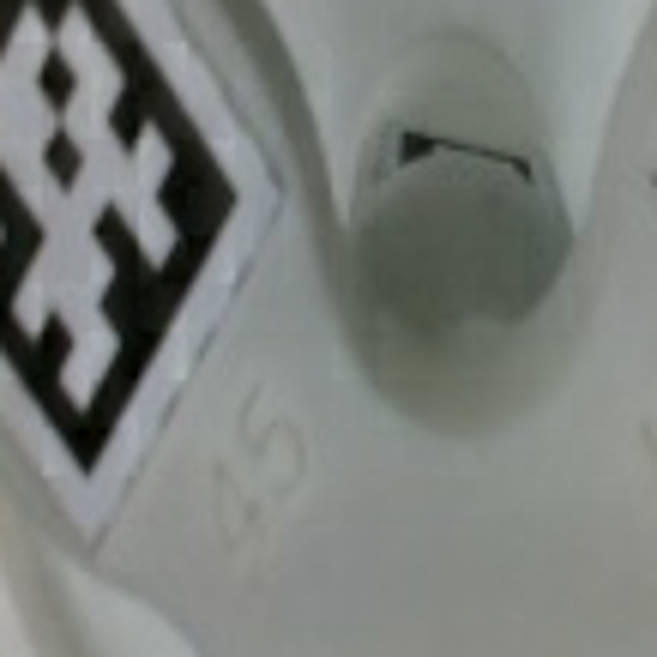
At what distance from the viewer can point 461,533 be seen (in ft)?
0.259

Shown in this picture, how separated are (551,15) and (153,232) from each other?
0.377 feet

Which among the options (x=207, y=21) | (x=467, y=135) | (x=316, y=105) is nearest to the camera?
(x=207, y=21)

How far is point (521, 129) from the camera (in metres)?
0.166

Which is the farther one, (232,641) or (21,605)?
(21,605)

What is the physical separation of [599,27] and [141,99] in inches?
4.71

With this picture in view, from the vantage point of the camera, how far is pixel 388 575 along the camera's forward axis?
0.080 meters

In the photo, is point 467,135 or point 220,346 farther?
point 467,135

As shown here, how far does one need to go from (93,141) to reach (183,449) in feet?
0.052

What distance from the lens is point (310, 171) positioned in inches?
3.08

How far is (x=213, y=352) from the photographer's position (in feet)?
0.255

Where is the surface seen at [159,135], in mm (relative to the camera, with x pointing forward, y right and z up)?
(75, -13, 8)

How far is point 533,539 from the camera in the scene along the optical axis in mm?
79

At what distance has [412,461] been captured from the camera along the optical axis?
78mm

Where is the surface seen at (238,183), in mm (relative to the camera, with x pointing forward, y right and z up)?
(75, -7, 6)

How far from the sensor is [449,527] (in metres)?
0.079

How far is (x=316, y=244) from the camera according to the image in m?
0.076

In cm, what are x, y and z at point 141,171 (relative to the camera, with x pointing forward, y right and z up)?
(7.5, -1.5, 0.7)

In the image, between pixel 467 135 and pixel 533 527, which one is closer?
pixel 533 527

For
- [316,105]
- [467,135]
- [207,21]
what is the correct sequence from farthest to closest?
[316,105] > [467,135] > [207,21]

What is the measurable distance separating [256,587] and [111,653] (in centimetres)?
13.3

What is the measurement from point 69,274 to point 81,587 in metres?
0.133

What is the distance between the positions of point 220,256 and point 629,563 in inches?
1.44
